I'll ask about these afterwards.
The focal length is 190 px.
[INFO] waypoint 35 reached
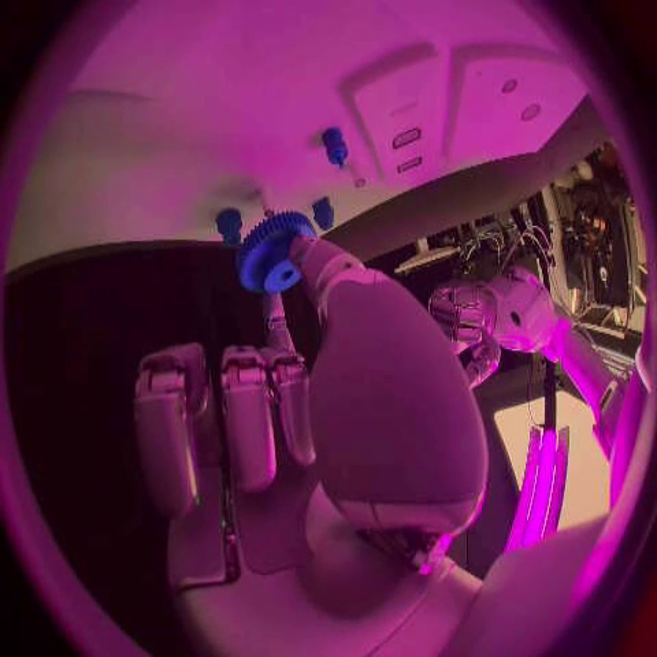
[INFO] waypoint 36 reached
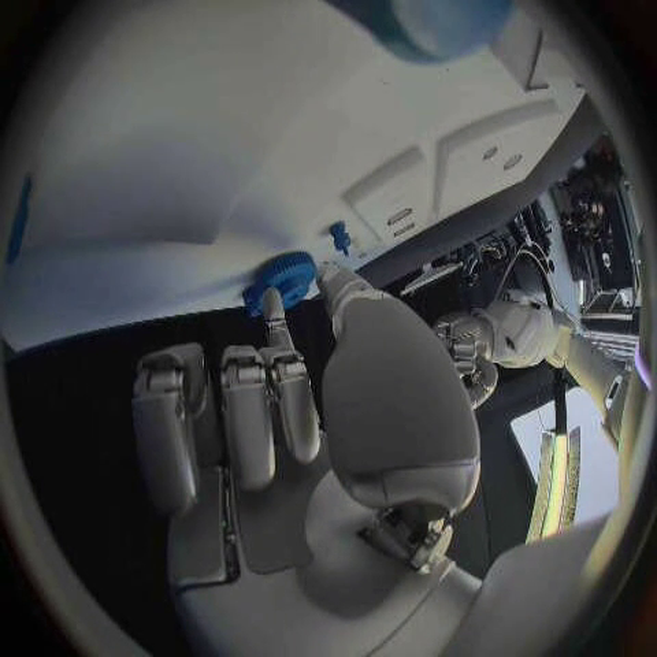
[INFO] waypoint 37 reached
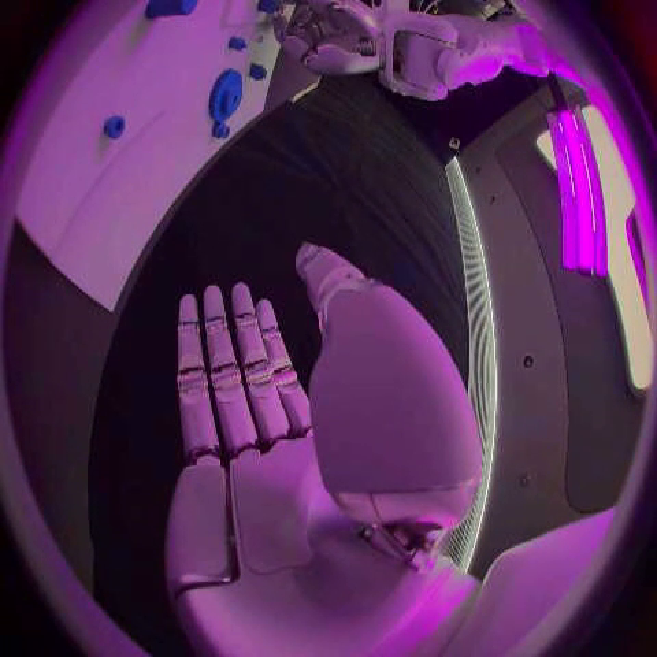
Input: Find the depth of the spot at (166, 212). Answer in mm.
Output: 177 millimetres
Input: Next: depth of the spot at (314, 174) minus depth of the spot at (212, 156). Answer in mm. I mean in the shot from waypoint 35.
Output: 53 millimetres
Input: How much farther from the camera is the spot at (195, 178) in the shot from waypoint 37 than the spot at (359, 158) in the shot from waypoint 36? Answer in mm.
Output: 126 millimetres
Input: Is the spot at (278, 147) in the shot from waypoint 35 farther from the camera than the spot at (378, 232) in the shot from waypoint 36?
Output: no
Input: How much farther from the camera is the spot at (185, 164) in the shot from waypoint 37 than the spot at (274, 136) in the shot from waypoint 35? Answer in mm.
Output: 81 millimetres
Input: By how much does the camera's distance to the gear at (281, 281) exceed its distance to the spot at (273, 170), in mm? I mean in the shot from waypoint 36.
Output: 85 millimetres
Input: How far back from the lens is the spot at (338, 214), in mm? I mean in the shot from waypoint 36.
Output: 123 millimetres
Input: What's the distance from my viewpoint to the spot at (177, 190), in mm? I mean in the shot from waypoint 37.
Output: 178 millimetres
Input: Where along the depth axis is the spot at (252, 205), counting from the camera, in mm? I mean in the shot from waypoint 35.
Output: 142 millimetres
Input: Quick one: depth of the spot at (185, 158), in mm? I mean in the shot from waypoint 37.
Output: 159 millimetres
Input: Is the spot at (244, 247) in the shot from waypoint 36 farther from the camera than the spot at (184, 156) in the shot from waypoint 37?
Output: no
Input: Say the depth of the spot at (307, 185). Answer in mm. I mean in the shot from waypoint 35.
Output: 143 millimetres
